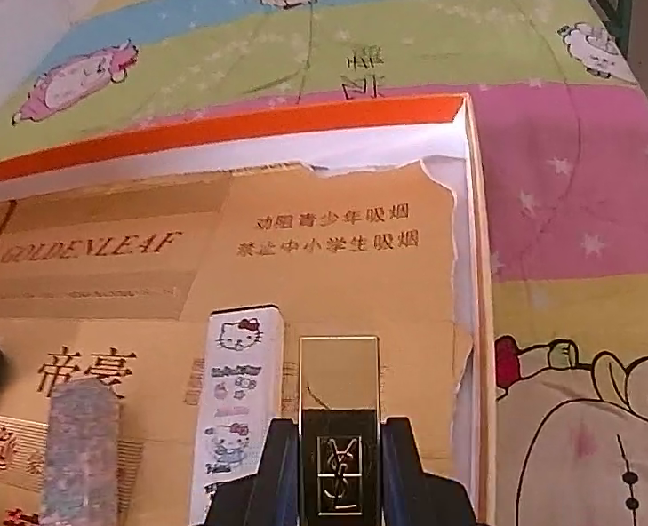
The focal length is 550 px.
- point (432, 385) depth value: 16.4 cm
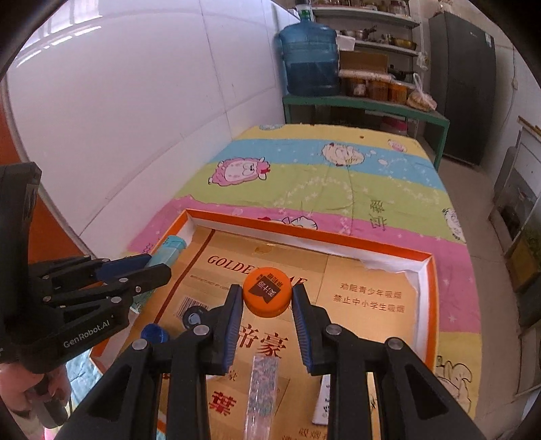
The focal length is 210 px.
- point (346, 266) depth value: 20.6 cm
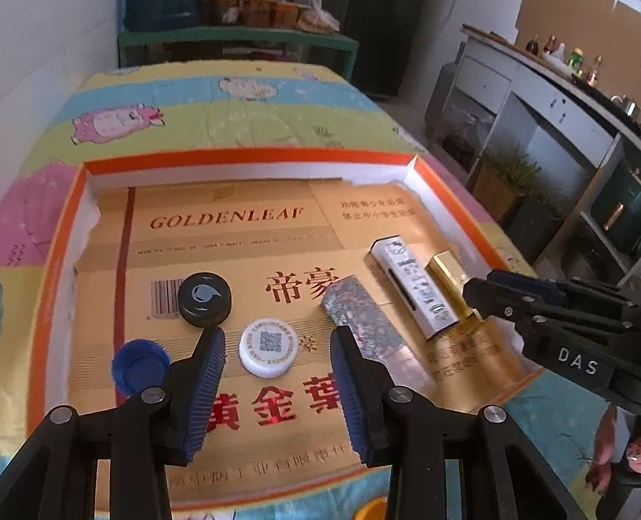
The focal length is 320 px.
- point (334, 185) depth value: 28.0 cm
